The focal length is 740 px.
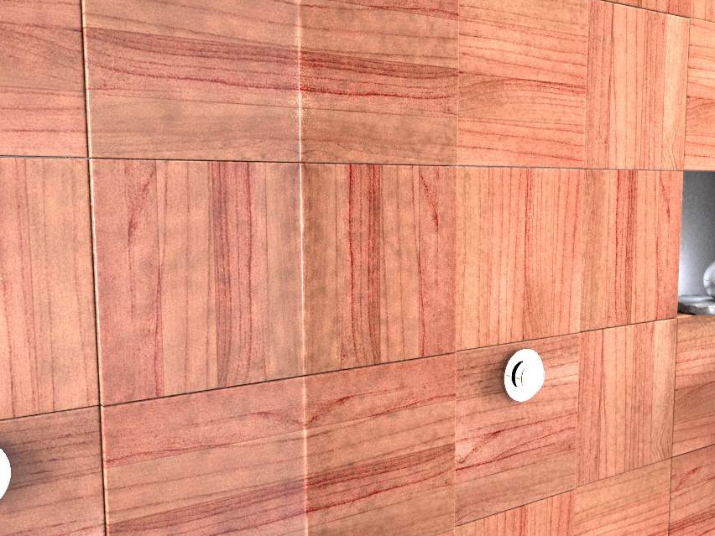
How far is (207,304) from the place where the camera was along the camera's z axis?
3.38ft

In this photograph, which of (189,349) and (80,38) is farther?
(189,349)

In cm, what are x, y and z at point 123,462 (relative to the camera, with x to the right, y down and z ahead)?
(-31, 26, 98)

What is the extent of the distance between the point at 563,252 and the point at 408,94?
0.96 feet

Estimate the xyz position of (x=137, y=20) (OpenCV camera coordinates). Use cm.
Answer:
(-28, -31, 95)

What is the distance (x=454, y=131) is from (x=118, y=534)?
0.68m

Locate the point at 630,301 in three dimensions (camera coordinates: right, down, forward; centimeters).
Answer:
(23, 3, 61)

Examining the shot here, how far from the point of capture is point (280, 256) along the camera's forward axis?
1082 mm

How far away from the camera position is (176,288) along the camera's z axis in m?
1.00

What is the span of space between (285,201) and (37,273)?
35cm

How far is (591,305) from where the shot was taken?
648 millimetres

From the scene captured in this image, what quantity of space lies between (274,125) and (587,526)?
2.21ft

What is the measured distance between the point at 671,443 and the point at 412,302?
1.17ft

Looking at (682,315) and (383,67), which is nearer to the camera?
(682,315)

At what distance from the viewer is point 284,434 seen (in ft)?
3.64

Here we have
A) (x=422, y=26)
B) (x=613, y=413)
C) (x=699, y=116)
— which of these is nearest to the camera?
(x=699, y=116)

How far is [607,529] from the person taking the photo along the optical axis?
2.12ft

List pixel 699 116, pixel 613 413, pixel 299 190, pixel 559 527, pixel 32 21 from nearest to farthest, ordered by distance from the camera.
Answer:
pixel 699 116
pixel 613 413
pixel 559 527
pixel 32 21
pixel 299 190

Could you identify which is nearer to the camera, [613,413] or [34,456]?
[613,413]

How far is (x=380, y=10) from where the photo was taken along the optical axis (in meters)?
0.89

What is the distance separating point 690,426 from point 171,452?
0.69m

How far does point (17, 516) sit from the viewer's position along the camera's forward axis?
926 millimetres

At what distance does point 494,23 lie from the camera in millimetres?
731
